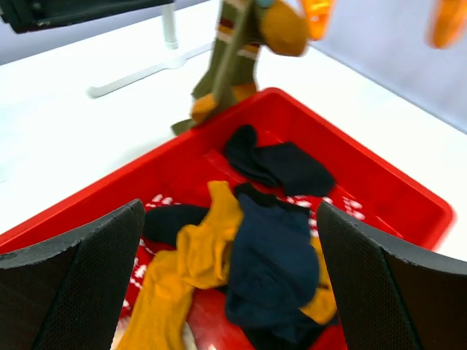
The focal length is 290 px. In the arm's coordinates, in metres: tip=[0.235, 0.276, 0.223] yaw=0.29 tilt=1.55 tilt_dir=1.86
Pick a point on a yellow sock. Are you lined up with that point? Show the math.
Yellow sock: at (198, 264)
Spot straight below the gripper: (224, 296)
Gap right in the picture ≈ -0.023 m
Gap up in the picture ≈ 0.017 m
Picture right, in the arm's axes = (cos(yaw), sin(yaw)) = (cos(0.29), sin(0.29)) = (0.958, 0.286)
Picture up, in the arm's axes = (-sin(yaw), cos(yaw)) = (-0.286, 0.958)
Move = gap right * picture right + gap up * picture up = -0.023 * (0.958, 0.286) + 0.017 * (-0.286, 0.958) = (-0.027, 0.010) m
Goal = tip + move = (0.235, 0.276) + (-0.027, 0.010) = (0.208, 0.286) m
Distance to move = sqrt((-0.027)^2 + 0.010^2) = 0.029 m
Lined up (within 0.02 m)? 0.029 >= 0.02, so no
